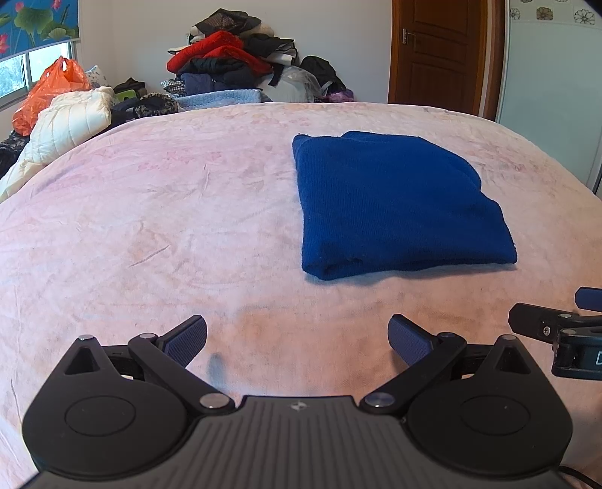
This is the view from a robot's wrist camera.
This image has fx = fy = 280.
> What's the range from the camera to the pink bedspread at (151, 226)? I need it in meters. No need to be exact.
Somewhere near 0.26 m.
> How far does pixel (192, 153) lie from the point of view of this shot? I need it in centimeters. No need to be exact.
Somewhere near 41 cm.
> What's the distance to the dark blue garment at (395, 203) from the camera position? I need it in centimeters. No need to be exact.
Somewhere near 23 cm.
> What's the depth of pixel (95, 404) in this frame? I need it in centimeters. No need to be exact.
About 5 cm.
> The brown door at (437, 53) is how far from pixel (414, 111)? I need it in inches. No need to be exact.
My estimate is 77 in.
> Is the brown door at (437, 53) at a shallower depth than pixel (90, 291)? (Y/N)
N.
